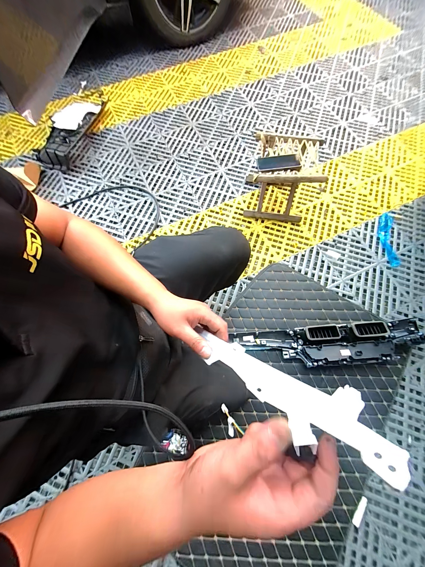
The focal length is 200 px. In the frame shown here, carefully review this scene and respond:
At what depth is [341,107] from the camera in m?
1.267

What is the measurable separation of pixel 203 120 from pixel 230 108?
0.209 meters

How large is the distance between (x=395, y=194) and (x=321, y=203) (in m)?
0.395

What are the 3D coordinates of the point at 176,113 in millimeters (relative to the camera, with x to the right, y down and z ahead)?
(-231, -1089, 1282)

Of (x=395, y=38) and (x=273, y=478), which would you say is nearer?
(x=273, y=478)

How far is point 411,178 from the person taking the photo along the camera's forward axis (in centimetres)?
108.5

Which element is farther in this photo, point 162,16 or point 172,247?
point 162,16

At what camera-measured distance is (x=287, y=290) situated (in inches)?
34.26

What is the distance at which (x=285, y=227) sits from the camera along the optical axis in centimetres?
97.7

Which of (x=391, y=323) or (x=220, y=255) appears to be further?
(x=391, y=323)

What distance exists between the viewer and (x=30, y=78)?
1126 millimetres

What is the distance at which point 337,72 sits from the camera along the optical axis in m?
1.410

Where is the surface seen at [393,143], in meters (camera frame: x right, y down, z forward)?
(1.051, -0.815, 1.165)

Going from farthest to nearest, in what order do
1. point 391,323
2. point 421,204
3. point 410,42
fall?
1. point 410,42
2. point 421,204
3. point 391,323

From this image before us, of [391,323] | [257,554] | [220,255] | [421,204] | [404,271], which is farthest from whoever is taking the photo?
[421,204]

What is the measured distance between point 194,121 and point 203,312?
1423 millimetres

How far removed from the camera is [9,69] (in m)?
1.140

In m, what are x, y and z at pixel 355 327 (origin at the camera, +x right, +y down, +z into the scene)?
(0.540, 0.164, 0.754)

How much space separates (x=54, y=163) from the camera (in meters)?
1.133

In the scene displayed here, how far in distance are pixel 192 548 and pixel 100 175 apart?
63.16 inches

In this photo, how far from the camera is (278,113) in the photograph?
1277mm

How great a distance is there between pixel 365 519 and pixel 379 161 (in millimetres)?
1583

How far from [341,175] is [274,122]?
1.810ft
